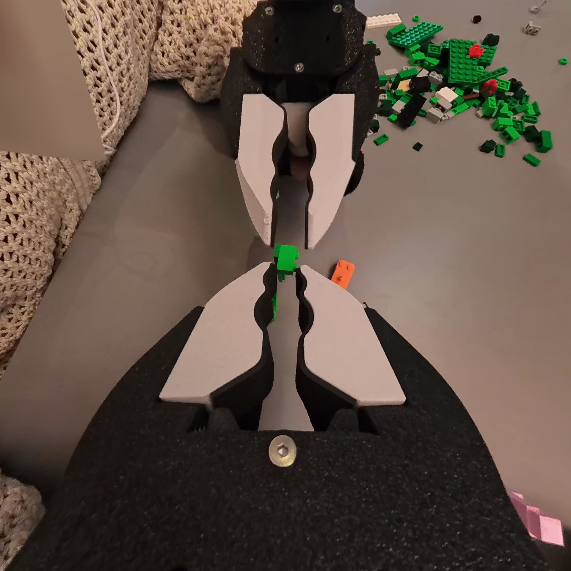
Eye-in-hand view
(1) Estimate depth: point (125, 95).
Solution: Approx. 23.6 centimeters.
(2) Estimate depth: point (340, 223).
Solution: Approx. 24.2 centimeters.
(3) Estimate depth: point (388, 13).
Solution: Approx. 33.3 centimeters.
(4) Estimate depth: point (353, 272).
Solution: Approx. 22.8 centimeters.
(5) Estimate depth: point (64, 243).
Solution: Approx. 22.3 centimeters.
